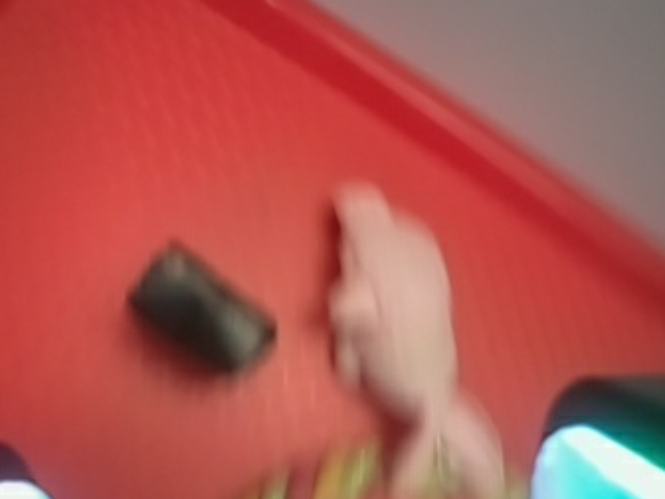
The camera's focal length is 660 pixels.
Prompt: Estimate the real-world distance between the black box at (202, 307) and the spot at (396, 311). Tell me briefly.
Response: Roughly 69 mm.

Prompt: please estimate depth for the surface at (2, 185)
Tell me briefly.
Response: Estimated at 225 mm.

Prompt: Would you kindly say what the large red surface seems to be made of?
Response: It seems to be made of plastic with a lightly textured finish.

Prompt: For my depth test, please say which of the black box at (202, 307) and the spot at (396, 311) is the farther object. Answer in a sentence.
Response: The spot at (396, 311) is farther.

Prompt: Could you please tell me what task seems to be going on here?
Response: A person's hand seems to be reaching toward or moving away from a small dark object on a red surface.

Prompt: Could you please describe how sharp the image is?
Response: Quite blurry, with motion blur.

